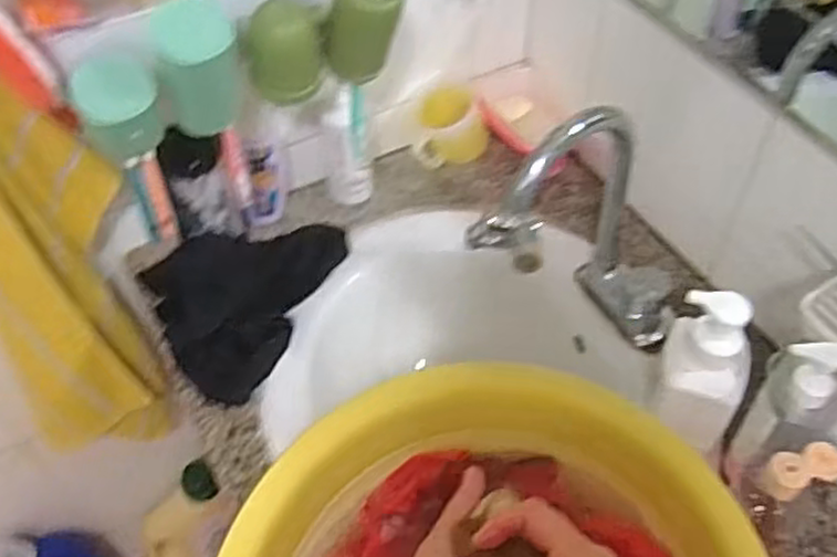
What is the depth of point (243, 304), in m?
0.79
